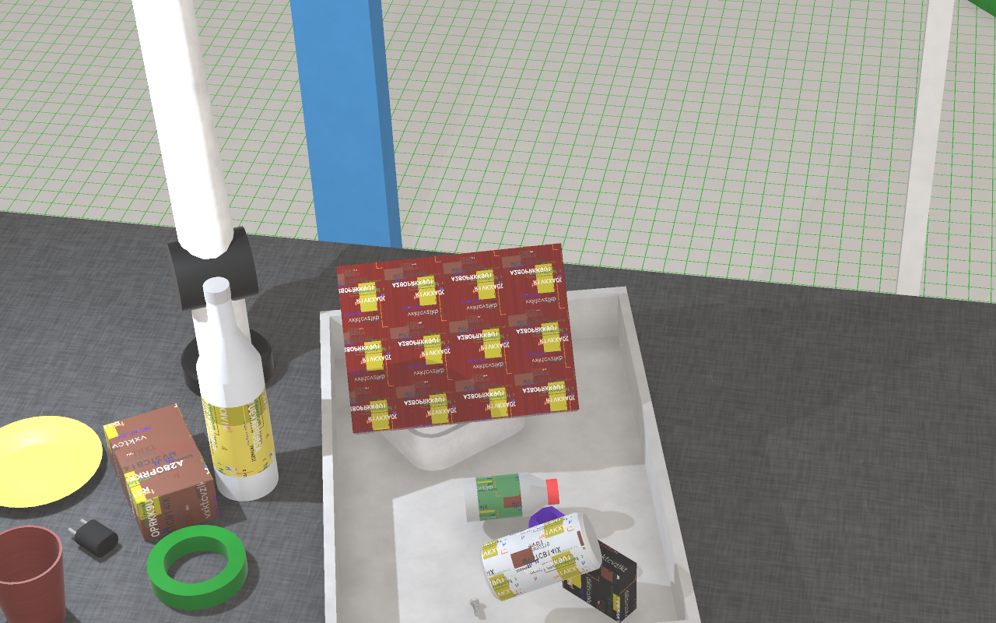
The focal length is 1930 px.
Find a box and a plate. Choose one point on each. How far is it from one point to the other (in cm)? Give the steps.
Box: pixel (161, 471), depth ≈ 229.9 cm
Plate: pixel (45, 459), depth ≈ 240.9 cm
Offset in the image plane ≈ 16.4 cm
Depth offset = 240.9 - 229.9 = 11.0 cm
Total distance = sqrt(offset in the image plane^2 + depth offset^2) = sqrt(16.4^2 + 11.0^2) = 19.7 cm
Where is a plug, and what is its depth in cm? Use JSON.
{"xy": [95, 537], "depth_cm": 226.8}
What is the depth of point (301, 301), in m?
2.649
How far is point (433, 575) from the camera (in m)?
2.228
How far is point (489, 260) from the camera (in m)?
2.323
